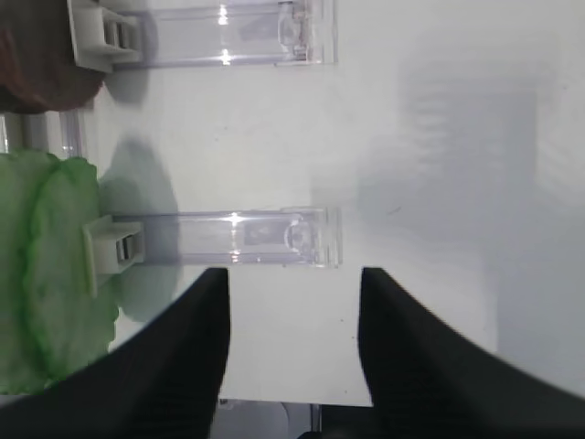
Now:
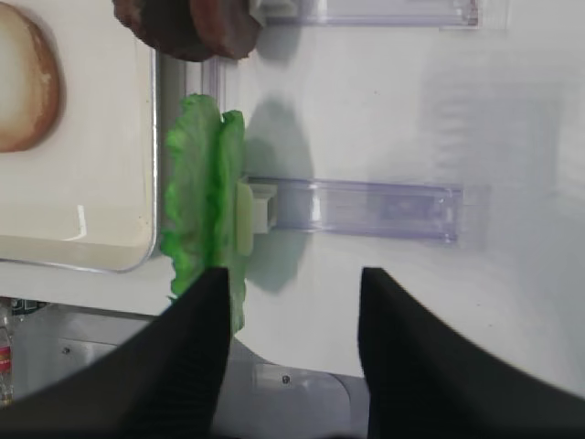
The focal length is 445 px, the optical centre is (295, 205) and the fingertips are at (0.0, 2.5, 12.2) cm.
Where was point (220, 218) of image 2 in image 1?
[29, 270]
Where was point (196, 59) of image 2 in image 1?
[35, 111]
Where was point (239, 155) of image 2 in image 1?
[85, 199]
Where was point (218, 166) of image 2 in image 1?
[33, 217]
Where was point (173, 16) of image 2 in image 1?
out of view
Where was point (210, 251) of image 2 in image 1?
[22, 306]
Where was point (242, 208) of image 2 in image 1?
[88, 251]
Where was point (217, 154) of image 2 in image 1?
[34, 205]
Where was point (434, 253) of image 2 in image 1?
[299, 276]
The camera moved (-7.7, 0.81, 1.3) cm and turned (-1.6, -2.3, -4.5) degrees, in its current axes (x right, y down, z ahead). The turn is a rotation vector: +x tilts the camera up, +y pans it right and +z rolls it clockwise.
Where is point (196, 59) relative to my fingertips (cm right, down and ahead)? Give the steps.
Same point in image 1: (35, 111)
Lens distortion: small
Without the rotation = (35, 111) rotated by (1.6, 2.3, 4.5) degrees = (65, 81)
Parallax in x = 65 − 196 = -131 px
Pixels from centre = 65 − 295 = -230 px
Depth = (focal length × move right − pixels from centre × move ahead) / parallax = (445 × (-7.7) − (-230) × 1.3) / (-131) = (-3426.5 − (-299)) / (-131) = -3127.5 / (-131) = 23.9 cm
Right of the camera = (x − centre x) × depth / focal length = (196 − 295) × 23.9 / 445 = -5.3 cm
Down from the camera = (y − centre y) × depth / focal length = (59 − 205) × 23.9 / 445 = -7.8 cm
Offset = (right, down, depth) − fingertips = (-5.3, -7.8, 23.9) − (0.0, 2.5, 12.2) = (-5.3, -10.3, 11.7) cm
Between the fingers? no
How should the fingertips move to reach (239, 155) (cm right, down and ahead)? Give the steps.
Same point in image 1: (85, 199)
Lens distortion: small
Without the rotation = (85, 199) rotated by (1.6, 2.3, 4.5) degrees = (108, 171)
Parallax in x = 108 − 239 = -131 px
Pixels from centre = 108 − 295 = -187 px
Depth = (focal length × move right − pixels from centre × move ahead) / parallax = (445 × (-7.7) − (-187) × 1.3) / (-131) = (-3426.5 − (-243.1)) / (-131) = -3183.4 / (-131) = 24.3 cm
Right of the camera = (x − centre x) × depth / focal length = (239 − 295) × 24.3 / 445 = -3.1 cm
Down from the camera = (y − centre y) × depth / focal length = (155 − 205) × 24.3 / 445 = -2.7 cm
Offset = (right, down, depth) − fingertips = (-3.1, -2.7, 24.3) − (0.0, 2.5, 12.2) = (-3.1, -5.2, 12.1) cm
Between the fingers? no
